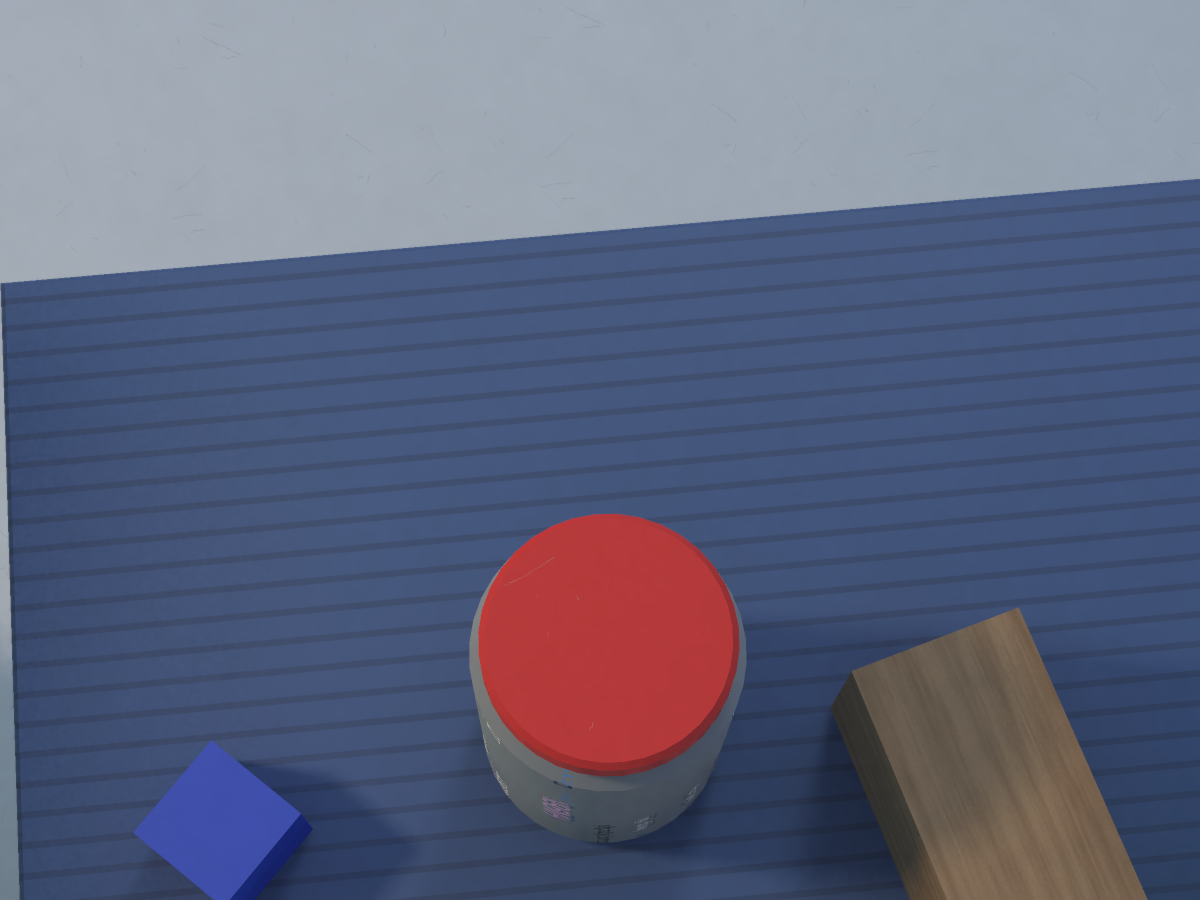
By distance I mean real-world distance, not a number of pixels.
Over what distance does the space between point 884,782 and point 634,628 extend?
13.6 cm

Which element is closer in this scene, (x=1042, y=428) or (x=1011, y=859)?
(x=1011, y=859)

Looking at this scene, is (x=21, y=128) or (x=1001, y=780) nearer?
(x=1001, y=780)

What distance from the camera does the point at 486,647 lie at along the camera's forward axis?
70.6cm

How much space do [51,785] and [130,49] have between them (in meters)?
0.869

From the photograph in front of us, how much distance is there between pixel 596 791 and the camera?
716 mm

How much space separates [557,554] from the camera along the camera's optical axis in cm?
71.4

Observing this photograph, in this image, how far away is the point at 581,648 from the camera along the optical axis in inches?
27.82

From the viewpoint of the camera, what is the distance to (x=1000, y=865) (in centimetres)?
76.9

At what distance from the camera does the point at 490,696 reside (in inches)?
27.73

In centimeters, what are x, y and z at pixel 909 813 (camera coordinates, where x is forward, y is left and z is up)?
(77.6, -9.9, -11.6)

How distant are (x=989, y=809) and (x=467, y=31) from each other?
0.954m

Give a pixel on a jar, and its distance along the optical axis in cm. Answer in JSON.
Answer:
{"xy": [606, 675], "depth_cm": 70.5}

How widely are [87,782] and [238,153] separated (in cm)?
81.5

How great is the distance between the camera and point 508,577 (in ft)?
2.337

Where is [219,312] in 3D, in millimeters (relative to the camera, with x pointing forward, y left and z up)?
(888, 139, 50)

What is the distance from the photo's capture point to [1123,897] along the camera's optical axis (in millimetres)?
767

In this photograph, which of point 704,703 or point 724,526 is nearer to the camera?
point 704,703
